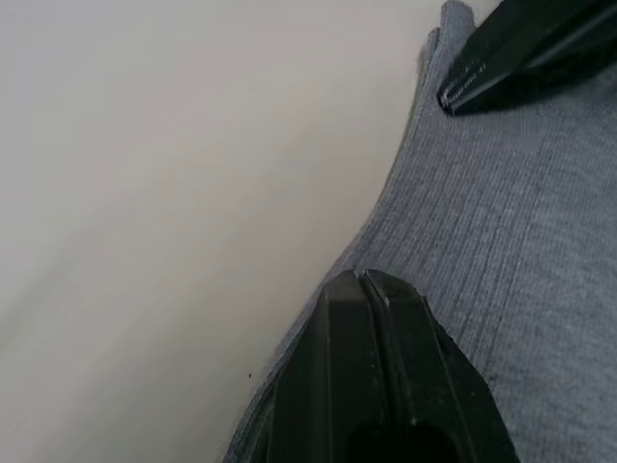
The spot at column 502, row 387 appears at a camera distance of 8.0 centimetres.
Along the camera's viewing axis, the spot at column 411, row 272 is 9.6 centimetres out.
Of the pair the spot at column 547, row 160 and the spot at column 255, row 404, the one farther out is the spot at column 547, row 160.
